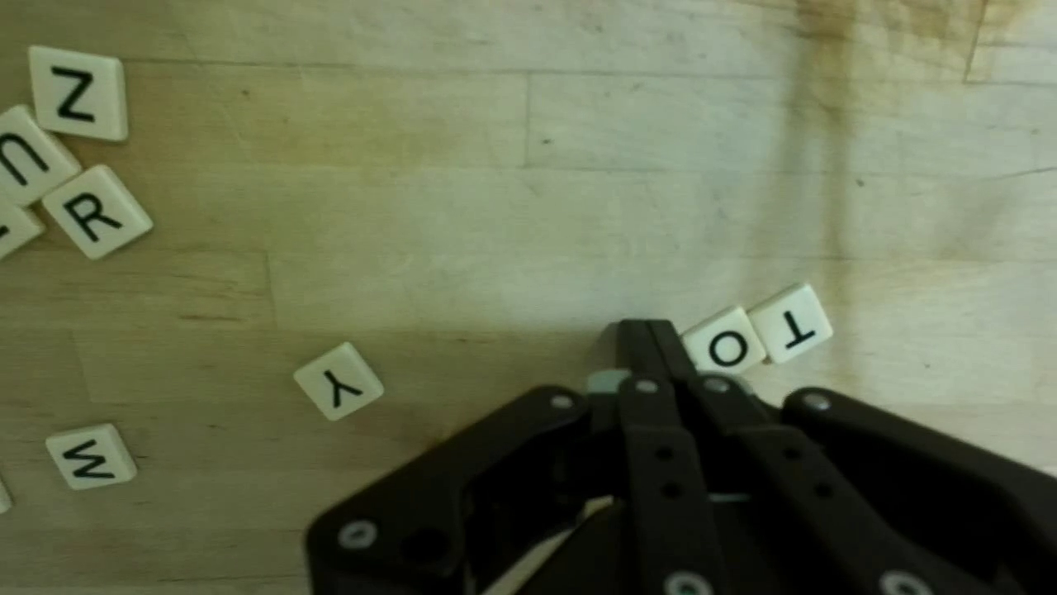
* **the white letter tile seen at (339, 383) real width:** 0.019 m
